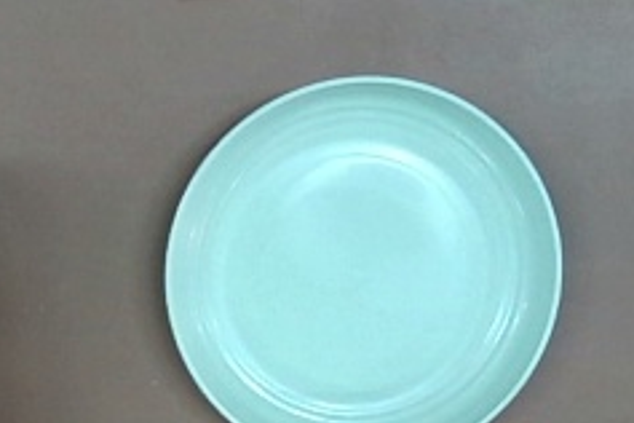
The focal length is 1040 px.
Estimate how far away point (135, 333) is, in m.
0.55
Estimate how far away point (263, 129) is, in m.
0.51
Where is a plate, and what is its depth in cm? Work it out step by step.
Position in the image: (365, 255)
Edges: (167, 273), (560, 273)
Span in the image = 560 - 167 = 393 px
Real span ≈ 19.9 cm
Distance from the camera = focal length · real span / span in the image = 1040 · 19.9 / 393 = 52.7 cm
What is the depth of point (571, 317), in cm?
54.7
